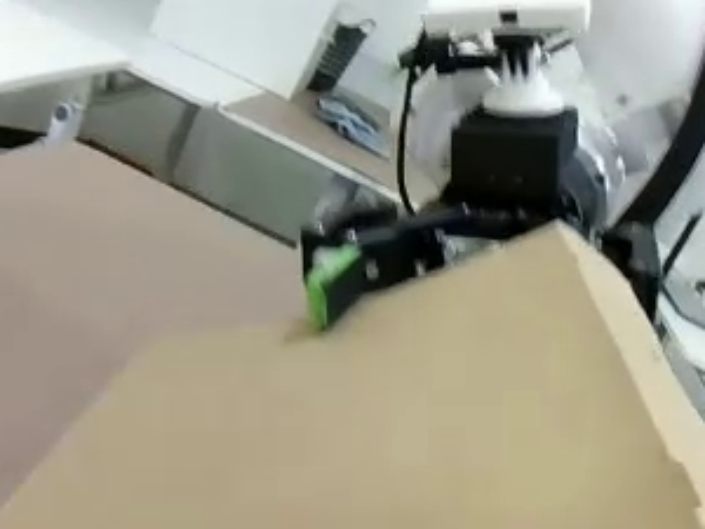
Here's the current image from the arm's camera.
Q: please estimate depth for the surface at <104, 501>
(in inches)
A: 9.1
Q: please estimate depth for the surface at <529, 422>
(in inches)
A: 8.1
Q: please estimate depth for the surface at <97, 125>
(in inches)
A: 112.4
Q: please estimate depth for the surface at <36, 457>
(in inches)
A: 14.9
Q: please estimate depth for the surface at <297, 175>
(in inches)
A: 122.2
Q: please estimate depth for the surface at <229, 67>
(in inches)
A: 82.3
